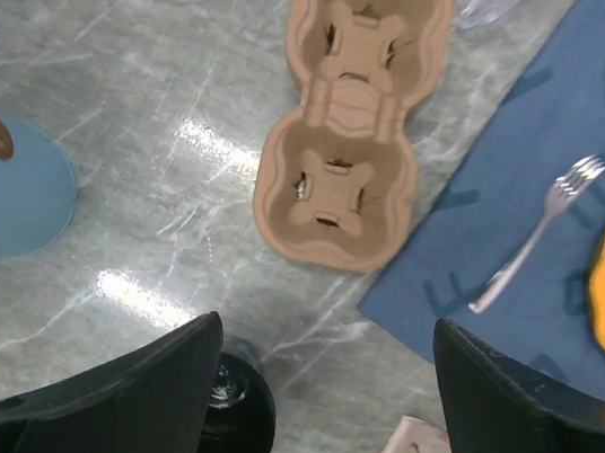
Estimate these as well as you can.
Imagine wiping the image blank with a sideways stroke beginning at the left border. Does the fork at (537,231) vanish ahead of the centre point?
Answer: no
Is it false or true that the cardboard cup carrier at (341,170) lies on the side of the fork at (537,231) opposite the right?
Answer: true
